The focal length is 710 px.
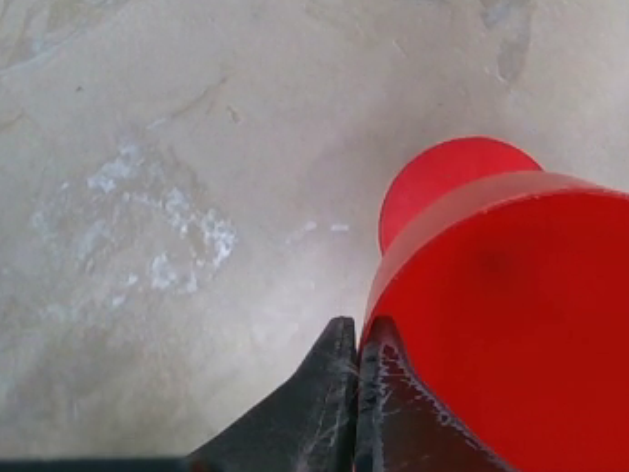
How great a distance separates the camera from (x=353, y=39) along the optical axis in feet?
1.091

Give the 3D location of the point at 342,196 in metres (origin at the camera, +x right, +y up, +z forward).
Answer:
(0.014, 0.019, 0.342)

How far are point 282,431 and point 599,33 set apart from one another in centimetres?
30.0

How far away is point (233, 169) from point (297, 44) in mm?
67

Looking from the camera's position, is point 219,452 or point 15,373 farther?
point 15,373

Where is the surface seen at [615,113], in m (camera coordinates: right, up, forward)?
(0.146, 0.060, 0.328)

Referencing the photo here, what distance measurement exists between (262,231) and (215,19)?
0.336 ft

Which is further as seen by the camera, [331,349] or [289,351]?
[289,351]

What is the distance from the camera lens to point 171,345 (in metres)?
0.357

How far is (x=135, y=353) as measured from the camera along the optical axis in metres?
0.359

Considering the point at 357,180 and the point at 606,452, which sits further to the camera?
the point at 357,180

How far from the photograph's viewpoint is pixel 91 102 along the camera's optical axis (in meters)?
0.345

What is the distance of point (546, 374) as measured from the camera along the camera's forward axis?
14.9cm

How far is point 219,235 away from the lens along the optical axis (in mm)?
349

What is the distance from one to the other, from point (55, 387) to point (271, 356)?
0.106m

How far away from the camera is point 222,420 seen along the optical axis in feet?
1.183

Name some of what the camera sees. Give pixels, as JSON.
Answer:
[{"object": "red wine glass", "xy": [584, 334]}]

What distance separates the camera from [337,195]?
13.48 inches
